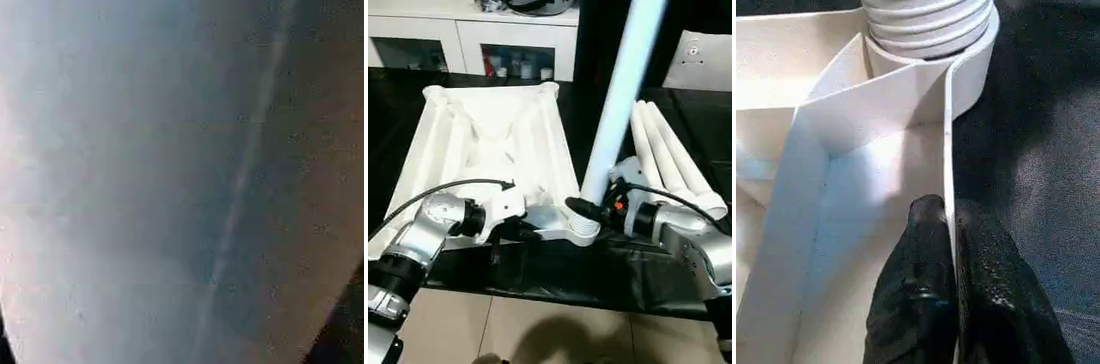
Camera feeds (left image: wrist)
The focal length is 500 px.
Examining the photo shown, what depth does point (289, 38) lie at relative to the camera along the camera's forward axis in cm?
4.0

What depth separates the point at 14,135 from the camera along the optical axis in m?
0.047

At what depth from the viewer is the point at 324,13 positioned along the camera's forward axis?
1.56 inches

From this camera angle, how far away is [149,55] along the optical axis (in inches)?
1.59

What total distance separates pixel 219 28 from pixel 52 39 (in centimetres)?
1.4

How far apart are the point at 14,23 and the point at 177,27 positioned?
0.046 feet

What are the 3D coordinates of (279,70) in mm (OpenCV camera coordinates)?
(8, -9, 42)

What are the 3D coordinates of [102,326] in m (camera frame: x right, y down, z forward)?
(-0.010, 0.018, 0.060)

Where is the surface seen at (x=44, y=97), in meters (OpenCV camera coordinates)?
(-0.012, -0.008, 0.044)

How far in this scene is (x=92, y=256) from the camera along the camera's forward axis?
2.12 inches

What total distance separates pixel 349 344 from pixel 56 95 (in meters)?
0.059

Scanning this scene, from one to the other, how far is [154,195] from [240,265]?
1.4 centimetres

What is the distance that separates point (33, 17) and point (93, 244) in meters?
0.025

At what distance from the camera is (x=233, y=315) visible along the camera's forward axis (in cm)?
6.1

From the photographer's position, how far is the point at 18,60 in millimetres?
42

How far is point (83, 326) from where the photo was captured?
6.1 centimetres

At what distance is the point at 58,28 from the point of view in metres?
0.040
